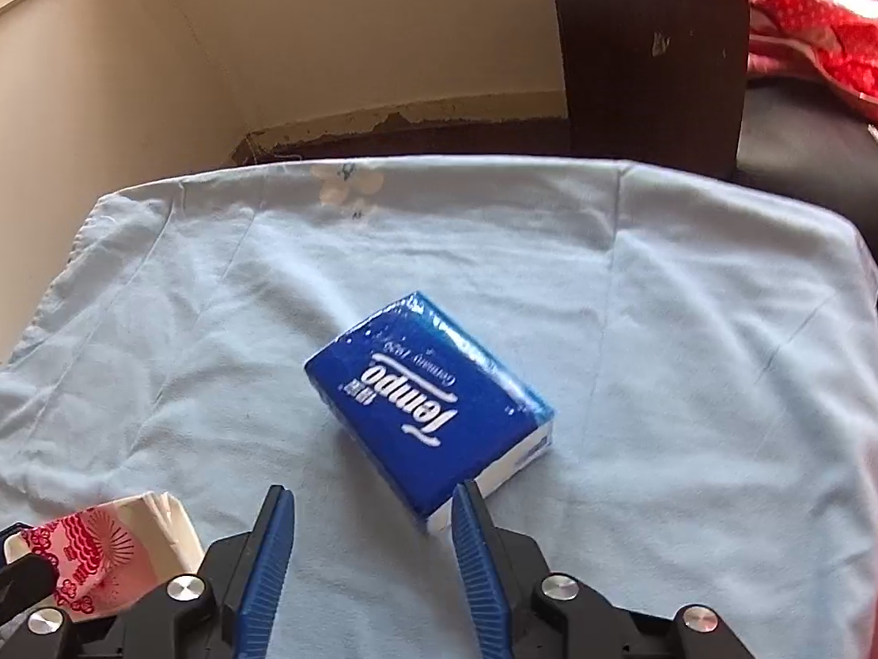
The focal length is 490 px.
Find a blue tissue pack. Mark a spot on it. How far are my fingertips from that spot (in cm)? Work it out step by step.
Where the fingertips would meet: pixel (375, 505), depth ≈ 12.9 cm
Blue tissue pack: pixel (433, 407), depth ≈ 15.1 cm
Forward = object depth - fingertip depth = 15.1 - 12.9 = 2.2 cm
Right of the fingertips ≈ 1.8 cm
Down from the fingertips ≈ -2.5 cm
Distance = sqrt(forward^2 + right^2 + down^2) = sqrt(2.2^2 + 1.8^2 + (-2.5)^2) = 3.8 cm
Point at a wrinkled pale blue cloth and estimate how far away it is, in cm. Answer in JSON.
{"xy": [696, 329], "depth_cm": 16.0}
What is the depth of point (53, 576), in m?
0.145
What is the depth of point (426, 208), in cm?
24.1
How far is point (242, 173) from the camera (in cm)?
30.1
